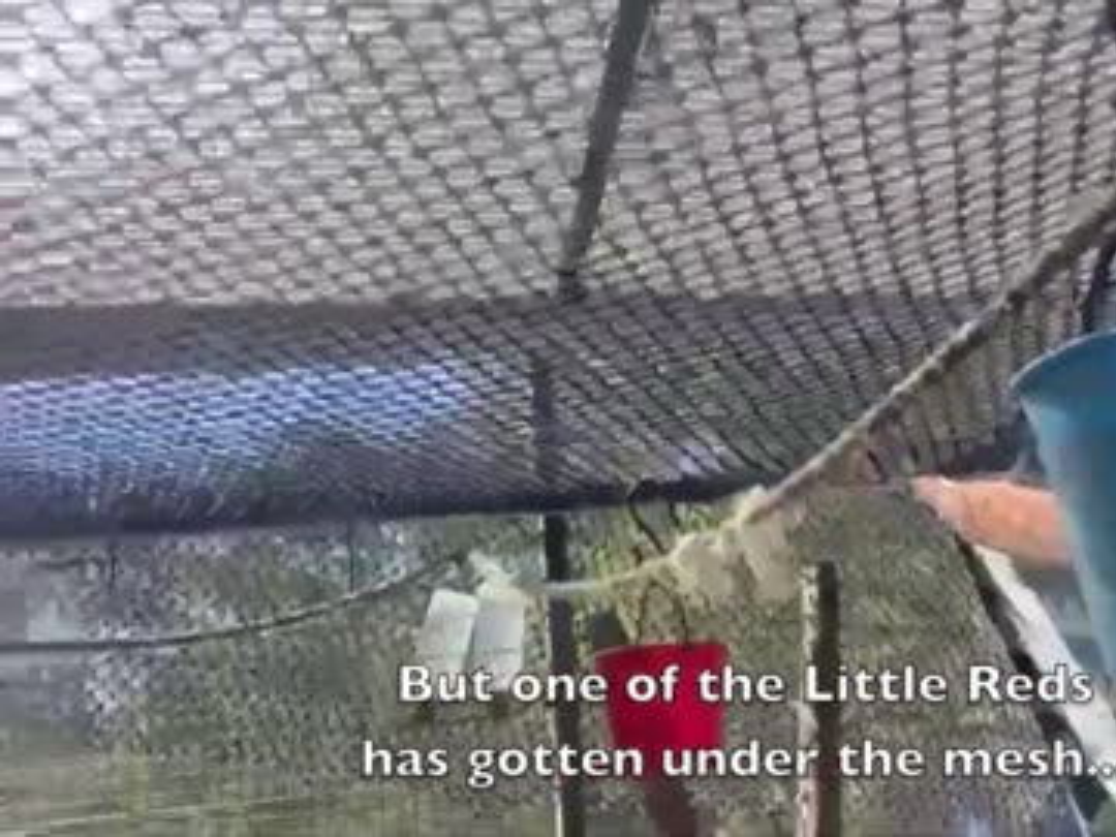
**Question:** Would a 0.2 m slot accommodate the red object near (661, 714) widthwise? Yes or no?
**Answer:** yes

